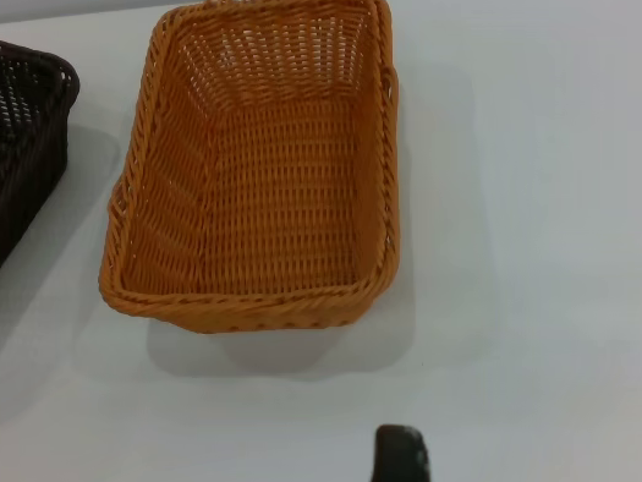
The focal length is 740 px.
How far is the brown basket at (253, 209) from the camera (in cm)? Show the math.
Real size ~ 18.7 cm
Opposite edges: (130, 148), (395, 169)
Size in pixels = sqrt((395 - 130)**2 + (169 - 148)**2) = 266 px
Distance = focal length * real size / size in pixels = 740 * 18.7 / 266 = 52.0 cm
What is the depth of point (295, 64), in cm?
60.9
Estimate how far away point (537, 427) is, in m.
0.47
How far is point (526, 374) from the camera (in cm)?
48.3
